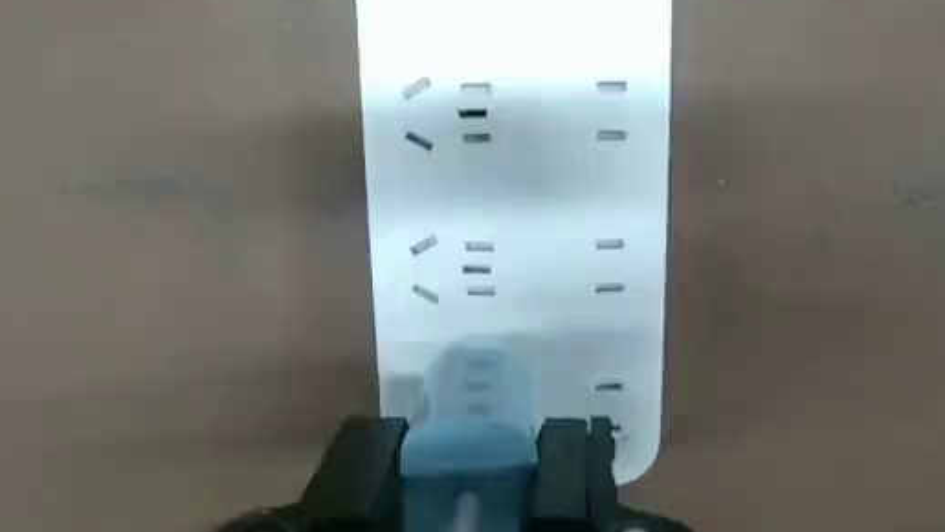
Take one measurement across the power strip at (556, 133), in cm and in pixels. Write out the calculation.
Actual size: about 7.8 cm
Endpoints: (364, 133), (668, 133)
Size in pixels = 668 - 364 = 304 px
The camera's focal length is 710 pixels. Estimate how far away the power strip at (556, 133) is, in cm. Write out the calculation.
Distance = focal length * actual size / size in pixels = 710 * 7.8 / 304 = 18.2 cm
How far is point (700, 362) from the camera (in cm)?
22.1
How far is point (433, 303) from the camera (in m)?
0.19
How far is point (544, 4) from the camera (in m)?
0.17
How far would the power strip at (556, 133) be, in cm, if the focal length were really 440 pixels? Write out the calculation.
Distance = focal length * actual size / size in pixels = 440 * 7.8 / 304 = 11.3 cm
